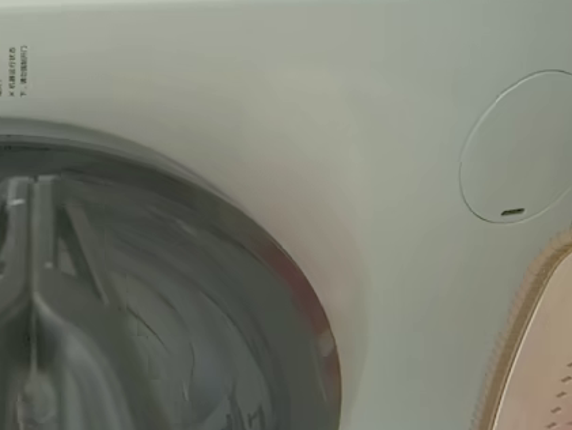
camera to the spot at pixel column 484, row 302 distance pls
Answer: Approximately 0.572 m.
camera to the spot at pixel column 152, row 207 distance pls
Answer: Approximately 0.389 m.
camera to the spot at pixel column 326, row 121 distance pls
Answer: Approximately 0.448 m.
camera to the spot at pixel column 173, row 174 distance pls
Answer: Approximately 0.391 m.
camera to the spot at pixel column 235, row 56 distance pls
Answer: Approximately 0.402 m.
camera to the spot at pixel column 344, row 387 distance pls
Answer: Approximately 0.552 m.
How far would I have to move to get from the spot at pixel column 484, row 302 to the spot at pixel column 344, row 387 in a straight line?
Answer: ~0.119 m
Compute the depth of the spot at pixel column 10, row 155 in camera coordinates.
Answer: Its depth is about 0.342 m.
